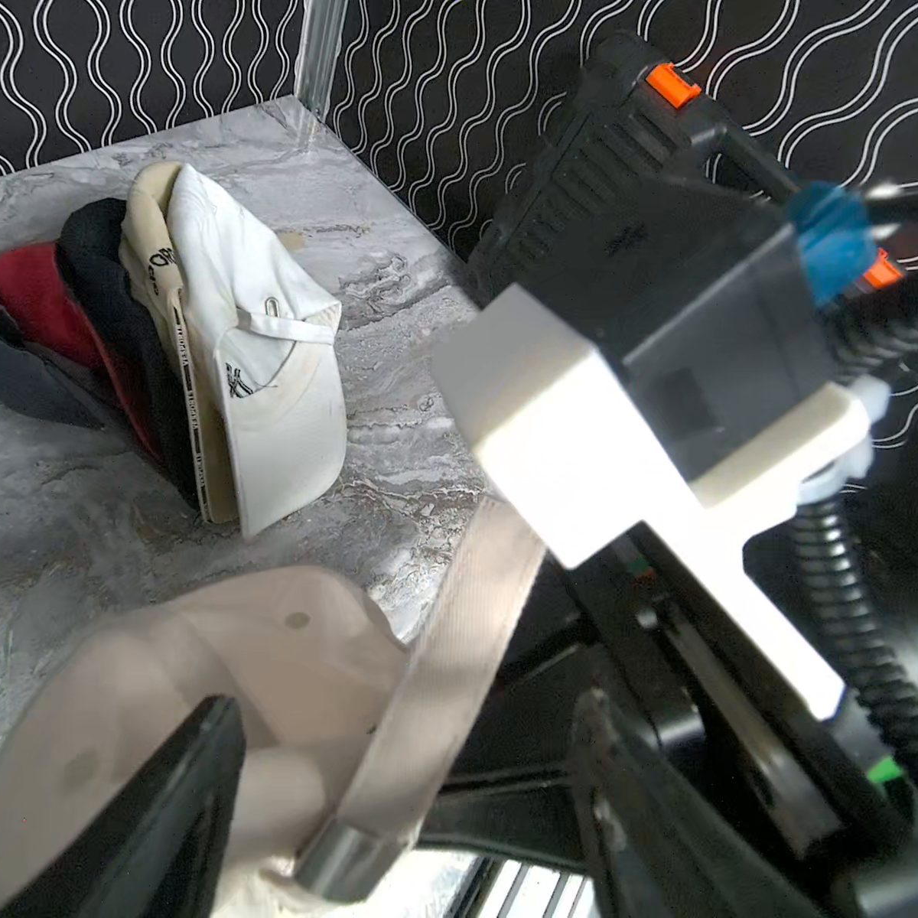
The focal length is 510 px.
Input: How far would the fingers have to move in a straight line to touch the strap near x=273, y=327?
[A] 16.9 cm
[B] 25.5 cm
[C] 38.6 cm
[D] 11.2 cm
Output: [C] 38.6 cm
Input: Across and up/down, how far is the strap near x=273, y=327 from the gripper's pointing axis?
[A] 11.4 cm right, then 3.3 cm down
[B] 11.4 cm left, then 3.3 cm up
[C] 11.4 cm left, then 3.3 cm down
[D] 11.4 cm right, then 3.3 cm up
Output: [C] 11.4 cm left, then 3.3 cm down
